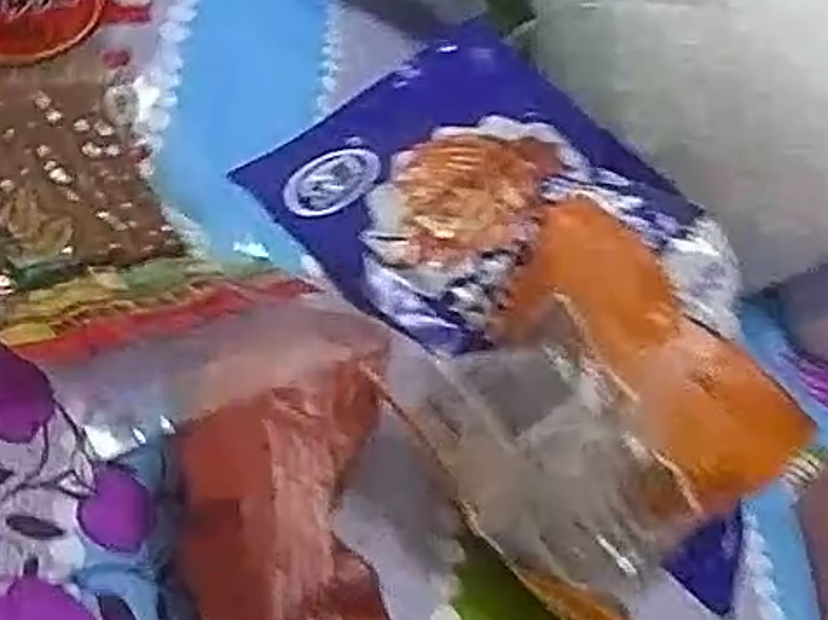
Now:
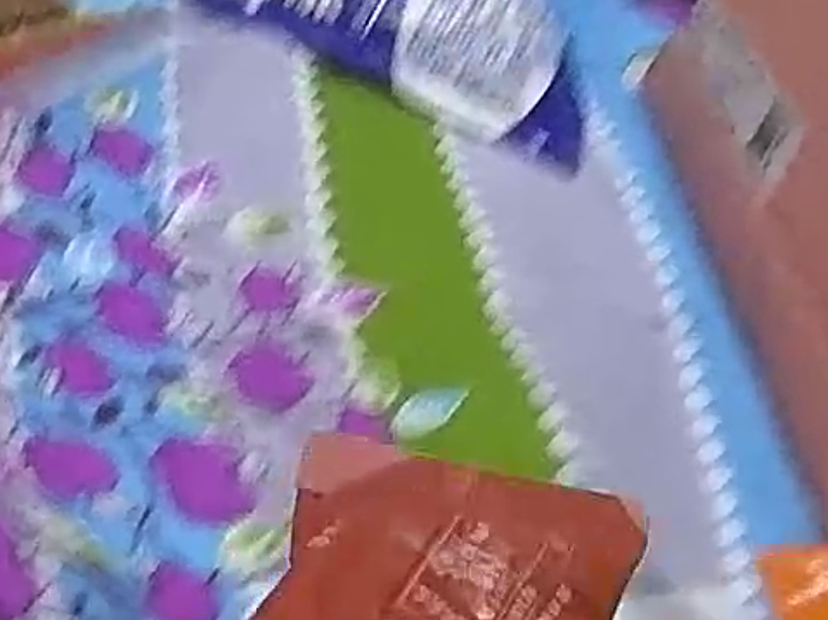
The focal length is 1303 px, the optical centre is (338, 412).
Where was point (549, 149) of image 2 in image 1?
[705, 580]
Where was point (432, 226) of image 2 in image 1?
out of view
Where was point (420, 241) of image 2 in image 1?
out of view
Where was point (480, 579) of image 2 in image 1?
out of view
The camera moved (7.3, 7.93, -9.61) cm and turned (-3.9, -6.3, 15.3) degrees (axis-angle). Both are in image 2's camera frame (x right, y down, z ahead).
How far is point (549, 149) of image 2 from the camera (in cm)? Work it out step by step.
Match in image 1: (705, 580)
Lens distortion: too large to triangulate
Estimated depth ≈ 43.3 cm
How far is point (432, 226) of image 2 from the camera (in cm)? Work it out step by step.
Match in image 1: out of view, so can't triangulate
Estimated depth ≈ 39.6 cm
